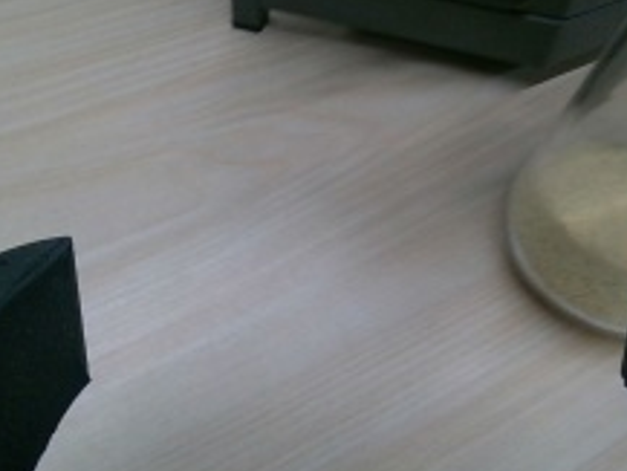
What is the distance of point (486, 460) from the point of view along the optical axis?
0.174m

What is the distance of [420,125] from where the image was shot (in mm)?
241

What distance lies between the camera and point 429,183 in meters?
0.224

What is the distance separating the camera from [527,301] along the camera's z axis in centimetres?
20.1

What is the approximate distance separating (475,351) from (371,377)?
3.4 centimetres

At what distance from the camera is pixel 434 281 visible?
0.203 m

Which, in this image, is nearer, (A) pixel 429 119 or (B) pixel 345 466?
(B) pixel 345 466

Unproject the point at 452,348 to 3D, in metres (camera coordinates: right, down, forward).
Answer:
(0.042, 0.034, 0.191)

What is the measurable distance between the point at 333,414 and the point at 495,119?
0.441ft

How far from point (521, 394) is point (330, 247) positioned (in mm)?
73

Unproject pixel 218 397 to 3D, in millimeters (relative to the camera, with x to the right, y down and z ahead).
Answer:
(-27, 46, 177)

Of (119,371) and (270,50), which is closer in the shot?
(119,371)

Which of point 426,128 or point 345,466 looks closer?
point 345,466

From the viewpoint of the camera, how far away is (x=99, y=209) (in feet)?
0.697

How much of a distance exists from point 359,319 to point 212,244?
54 mm

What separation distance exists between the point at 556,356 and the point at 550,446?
2.8 cm

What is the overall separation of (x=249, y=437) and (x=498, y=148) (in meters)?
0.139

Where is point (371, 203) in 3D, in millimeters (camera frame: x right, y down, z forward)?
(20, -11, 218)

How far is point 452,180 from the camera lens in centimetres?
22.5

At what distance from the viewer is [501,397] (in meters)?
0.184

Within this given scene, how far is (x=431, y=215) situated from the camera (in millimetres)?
216
